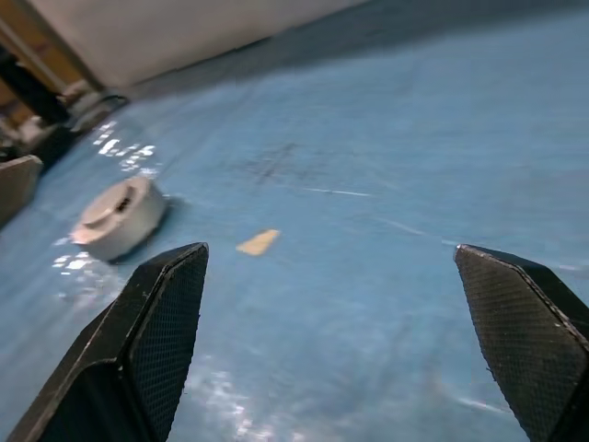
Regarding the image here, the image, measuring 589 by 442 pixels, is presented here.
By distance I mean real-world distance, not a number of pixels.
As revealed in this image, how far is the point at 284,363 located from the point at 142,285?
0.134m

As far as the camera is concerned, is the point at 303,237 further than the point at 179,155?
No

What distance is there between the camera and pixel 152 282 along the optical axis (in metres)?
0.074

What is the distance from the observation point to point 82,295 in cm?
33.9

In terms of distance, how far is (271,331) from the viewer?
8.19 inches

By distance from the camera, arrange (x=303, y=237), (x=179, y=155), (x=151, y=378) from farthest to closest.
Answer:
(x=179, y=155), (x=303, y=237), (x=151, y=378)

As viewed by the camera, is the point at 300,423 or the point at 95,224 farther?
the point at 95,224

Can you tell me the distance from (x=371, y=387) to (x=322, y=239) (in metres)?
0.104

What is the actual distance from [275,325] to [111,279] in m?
0.202

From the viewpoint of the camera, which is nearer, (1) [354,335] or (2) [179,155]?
(1) [354,335]

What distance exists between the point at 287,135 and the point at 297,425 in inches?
11.14

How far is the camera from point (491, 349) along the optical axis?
0.086 m

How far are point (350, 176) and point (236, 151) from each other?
17.8cm

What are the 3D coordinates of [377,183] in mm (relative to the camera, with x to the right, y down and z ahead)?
(62, -27, 257)

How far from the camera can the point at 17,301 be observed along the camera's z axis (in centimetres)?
39.0

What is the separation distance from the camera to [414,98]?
315 mm

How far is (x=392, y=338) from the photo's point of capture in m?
0.171

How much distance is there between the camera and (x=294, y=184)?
0.308 metres

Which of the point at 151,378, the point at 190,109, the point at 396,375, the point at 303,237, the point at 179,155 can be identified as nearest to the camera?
the point at 151,378

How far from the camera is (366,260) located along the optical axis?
8.36 inches

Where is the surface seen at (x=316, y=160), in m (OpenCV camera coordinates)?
(0.023, -0.054, 0.319)

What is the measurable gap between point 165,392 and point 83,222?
13.15 inches

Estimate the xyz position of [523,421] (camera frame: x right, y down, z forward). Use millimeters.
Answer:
(47, 40, 73)
